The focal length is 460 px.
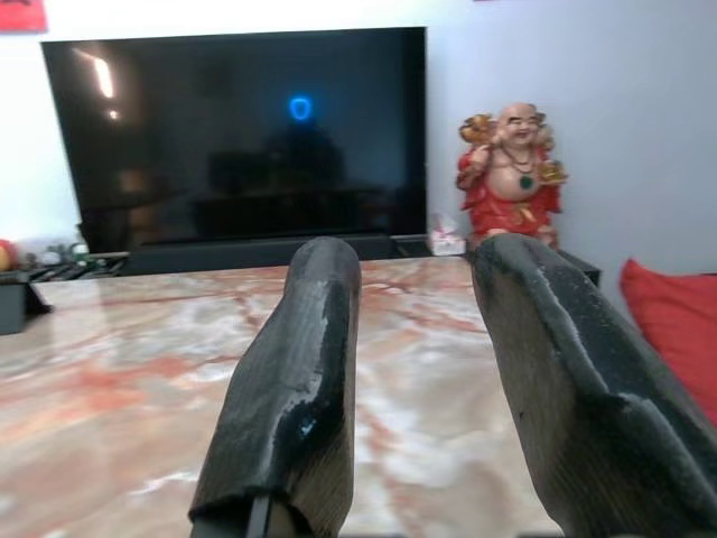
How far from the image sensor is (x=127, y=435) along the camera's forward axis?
354 mm

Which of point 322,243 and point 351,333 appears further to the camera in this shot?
point 322,243

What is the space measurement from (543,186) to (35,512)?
4.266 feet

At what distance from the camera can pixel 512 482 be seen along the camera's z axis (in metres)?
0.28

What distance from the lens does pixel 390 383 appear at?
1.317 ft

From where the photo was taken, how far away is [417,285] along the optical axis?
663mm

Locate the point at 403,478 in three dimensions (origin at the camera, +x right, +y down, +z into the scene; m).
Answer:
(0.030, 0.141, 0.292)

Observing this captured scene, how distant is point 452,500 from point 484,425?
0.08m

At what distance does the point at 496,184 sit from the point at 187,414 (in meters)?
1.09

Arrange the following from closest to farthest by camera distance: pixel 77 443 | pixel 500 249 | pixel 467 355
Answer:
pixel 500 249, pixel 77 443, pixel 467 355

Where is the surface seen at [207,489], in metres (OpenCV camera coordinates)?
(-0.021, 0.031, 0.062)

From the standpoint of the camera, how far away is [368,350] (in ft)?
1.54

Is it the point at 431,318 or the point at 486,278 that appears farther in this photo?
the point at 431,318

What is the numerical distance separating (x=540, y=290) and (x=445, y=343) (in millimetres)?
413

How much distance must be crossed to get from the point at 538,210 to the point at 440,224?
0.28 metres

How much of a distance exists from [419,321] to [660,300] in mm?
541

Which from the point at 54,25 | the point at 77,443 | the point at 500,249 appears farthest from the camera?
the point at 54,25

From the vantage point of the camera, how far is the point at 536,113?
127.7 centimetres

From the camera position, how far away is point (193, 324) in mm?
564

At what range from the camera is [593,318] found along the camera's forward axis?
0.07m

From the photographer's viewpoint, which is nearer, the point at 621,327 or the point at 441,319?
the point at 621,327

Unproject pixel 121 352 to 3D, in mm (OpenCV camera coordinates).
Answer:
(-262, 101, 498)

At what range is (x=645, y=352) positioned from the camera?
0.06 meters
